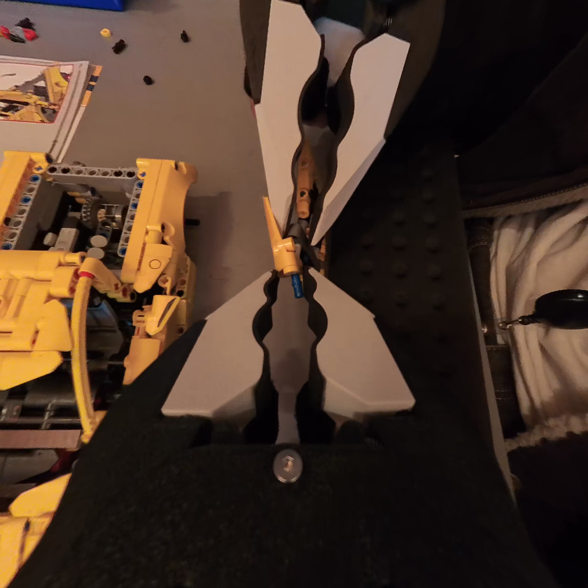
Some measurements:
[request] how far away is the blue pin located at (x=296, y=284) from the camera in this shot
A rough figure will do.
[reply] approx. 5 in
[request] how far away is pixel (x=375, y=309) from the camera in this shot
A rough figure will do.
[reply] approx. 7 in
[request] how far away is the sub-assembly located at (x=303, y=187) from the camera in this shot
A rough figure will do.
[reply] approx. 6 in
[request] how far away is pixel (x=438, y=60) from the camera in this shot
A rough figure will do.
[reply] approx. 8 in
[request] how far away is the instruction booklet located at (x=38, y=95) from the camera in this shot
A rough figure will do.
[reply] approx. 9 in
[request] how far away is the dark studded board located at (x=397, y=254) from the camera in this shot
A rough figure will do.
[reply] approx. 7 in
